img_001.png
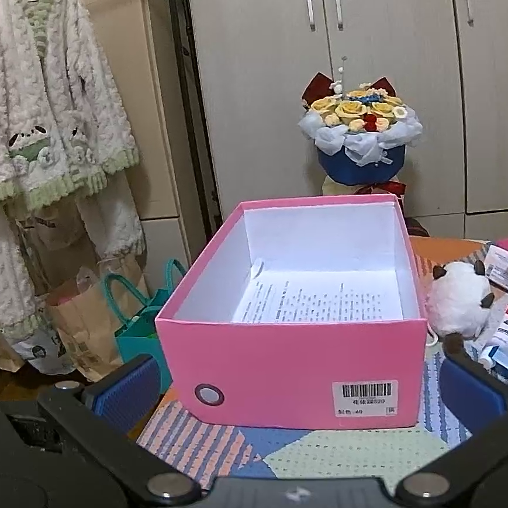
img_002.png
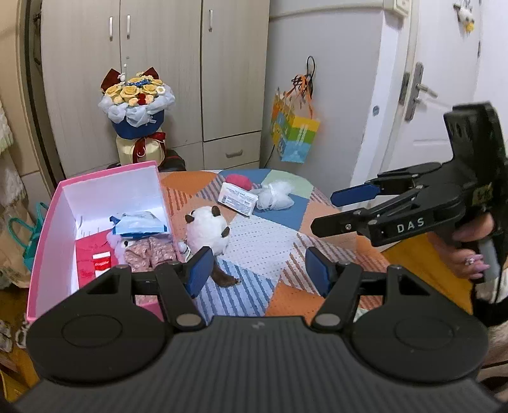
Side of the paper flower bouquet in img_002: left.
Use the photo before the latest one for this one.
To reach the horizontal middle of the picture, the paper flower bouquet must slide left.
